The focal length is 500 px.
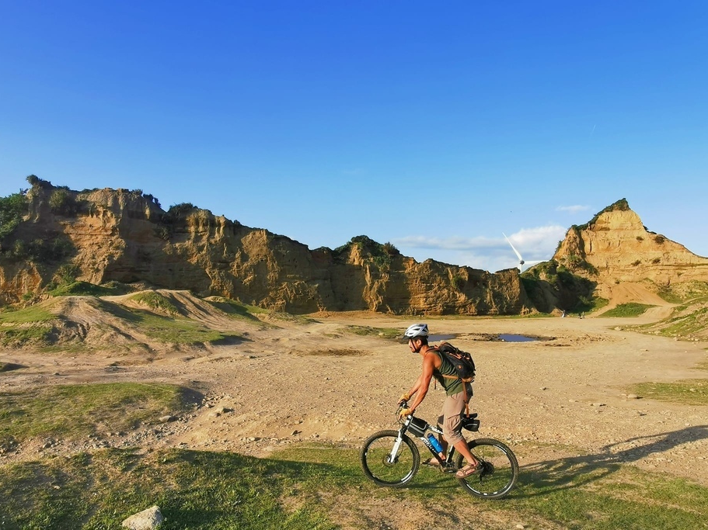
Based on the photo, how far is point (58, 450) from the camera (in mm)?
8093

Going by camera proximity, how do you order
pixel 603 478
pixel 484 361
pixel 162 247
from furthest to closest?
pixel 162 247, pixel 484 361, pixel 603 478

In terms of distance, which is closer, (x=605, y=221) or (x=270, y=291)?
(x=270, y=291)

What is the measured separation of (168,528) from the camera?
4429 mm

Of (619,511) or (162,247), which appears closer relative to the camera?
(619,511)

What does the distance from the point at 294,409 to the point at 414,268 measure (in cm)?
4609

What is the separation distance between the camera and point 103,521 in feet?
14.9

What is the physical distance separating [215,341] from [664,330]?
2884cm

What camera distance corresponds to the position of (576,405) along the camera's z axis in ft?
38.7

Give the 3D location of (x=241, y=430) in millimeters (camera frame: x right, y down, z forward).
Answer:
(-2196, 3225, 9611)

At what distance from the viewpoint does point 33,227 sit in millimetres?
41440

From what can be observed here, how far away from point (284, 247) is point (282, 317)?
15.4m

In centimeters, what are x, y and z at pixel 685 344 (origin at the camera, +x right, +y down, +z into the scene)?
(1686, 409, 2583)

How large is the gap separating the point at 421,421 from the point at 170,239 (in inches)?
1751

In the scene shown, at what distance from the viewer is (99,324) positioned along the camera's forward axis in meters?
22.5

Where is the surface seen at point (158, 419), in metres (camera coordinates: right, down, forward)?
(-4.03, 3.19, 10.14)

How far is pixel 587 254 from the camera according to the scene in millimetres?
76511

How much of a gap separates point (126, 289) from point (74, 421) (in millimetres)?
32081

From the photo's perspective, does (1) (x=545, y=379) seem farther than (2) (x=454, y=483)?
Yes

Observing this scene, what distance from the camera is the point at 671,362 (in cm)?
1960

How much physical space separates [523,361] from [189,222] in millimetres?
36126

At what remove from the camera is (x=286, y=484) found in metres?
5.79

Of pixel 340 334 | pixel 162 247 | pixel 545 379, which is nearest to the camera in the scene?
pixel 545 379
